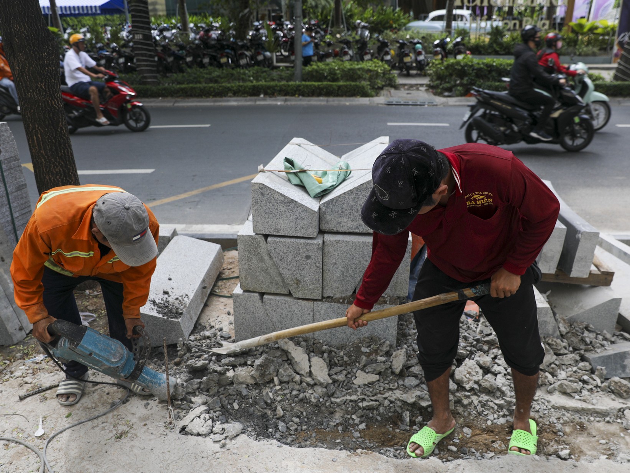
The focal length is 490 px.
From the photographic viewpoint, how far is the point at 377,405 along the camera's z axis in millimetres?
2818

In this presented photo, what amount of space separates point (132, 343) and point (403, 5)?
103 feet

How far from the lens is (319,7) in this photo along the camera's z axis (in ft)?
67.5

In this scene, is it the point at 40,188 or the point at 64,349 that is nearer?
the point at 64,349

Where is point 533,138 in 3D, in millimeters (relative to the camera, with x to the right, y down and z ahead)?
(3352, -1507, 7461)

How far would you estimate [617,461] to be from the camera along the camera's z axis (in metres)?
2.45

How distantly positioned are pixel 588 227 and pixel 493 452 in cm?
160

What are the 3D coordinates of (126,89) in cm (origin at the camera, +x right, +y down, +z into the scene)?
(-341, -266, 910)

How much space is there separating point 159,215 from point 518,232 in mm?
4347

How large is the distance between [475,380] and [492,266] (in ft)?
3.29

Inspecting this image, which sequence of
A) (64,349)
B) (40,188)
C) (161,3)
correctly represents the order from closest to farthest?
1. (64,349)
2. (40,188)
3. (161,3)

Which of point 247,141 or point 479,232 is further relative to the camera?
point 247,141

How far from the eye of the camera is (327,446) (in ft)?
8.65

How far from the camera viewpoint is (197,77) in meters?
13.3

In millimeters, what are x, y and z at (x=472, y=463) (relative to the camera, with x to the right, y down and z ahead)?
(782, 1129, 2414)

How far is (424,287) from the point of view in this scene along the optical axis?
2422 mm

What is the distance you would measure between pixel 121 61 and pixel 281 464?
600 inches

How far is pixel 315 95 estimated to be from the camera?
12.5m

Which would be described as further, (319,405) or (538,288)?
(538,288)

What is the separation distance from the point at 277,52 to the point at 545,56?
11.2m

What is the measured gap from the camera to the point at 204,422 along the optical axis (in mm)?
2699

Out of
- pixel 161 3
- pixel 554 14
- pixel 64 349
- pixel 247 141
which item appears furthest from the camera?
pixel 161 3

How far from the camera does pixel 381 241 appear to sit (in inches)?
89.2
